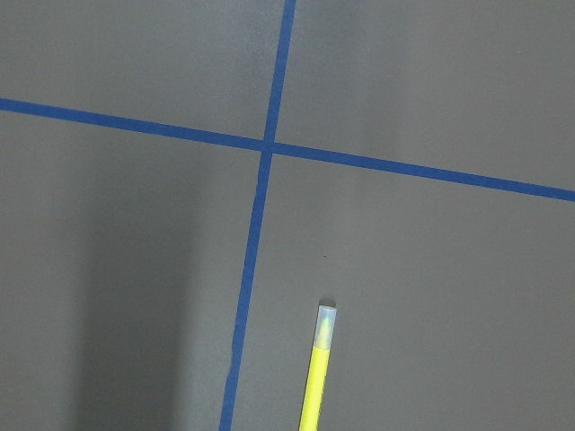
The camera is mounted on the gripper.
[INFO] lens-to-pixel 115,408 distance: 36 cm
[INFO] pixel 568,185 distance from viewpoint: 40 cm
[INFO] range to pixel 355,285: 38 cm
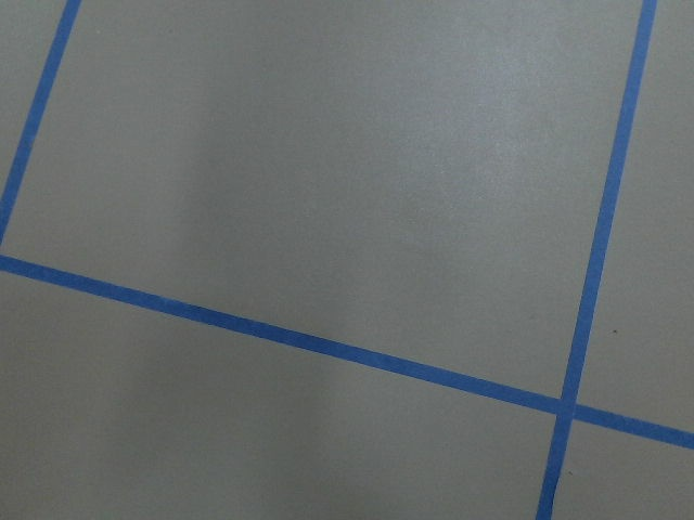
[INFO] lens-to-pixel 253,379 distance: 33 cm
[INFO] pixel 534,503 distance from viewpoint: 32 cm
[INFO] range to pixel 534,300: 33 cm
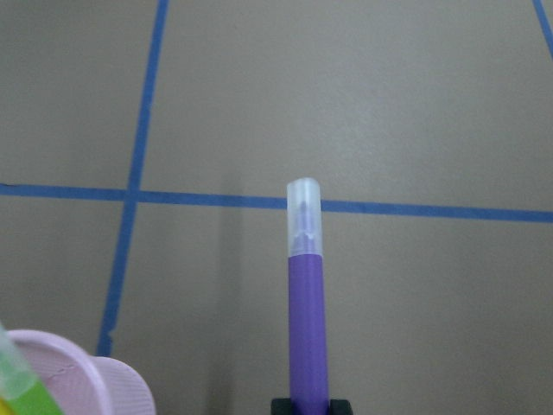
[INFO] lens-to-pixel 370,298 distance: 31 cm
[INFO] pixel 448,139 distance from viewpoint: 36 cm
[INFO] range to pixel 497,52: 40 cm
